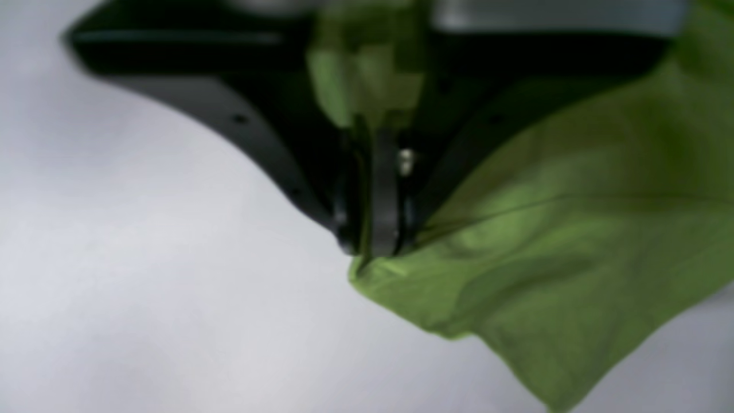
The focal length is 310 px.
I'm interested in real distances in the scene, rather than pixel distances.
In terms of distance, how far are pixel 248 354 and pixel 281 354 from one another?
12mm

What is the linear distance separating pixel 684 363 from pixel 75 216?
9.85 inches

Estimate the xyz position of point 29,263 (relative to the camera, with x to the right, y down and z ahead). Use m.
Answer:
(-0.118, 0.020, 0.106)

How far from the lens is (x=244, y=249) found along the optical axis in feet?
0.38

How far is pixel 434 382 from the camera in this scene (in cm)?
11.8

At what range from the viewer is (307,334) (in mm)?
115

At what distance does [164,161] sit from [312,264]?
0.07 m

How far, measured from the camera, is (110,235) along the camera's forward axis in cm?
11.0

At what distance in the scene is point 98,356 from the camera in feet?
0.35

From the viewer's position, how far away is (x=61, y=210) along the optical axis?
108mm

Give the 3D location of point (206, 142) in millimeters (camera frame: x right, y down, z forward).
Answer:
(-59, -24, 115)

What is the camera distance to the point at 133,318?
0.358 feet

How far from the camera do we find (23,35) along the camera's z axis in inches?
4.26

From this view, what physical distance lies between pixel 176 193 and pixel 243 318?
0.05 m

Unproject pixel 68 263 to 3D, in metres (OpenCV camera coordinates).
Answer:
(-0.104, 0.020, 0.108)

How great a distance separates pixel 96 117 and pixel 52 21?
4.2 cm

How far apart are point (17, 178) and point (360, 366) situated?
0.14 meters

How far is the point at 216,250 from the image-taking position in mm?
113
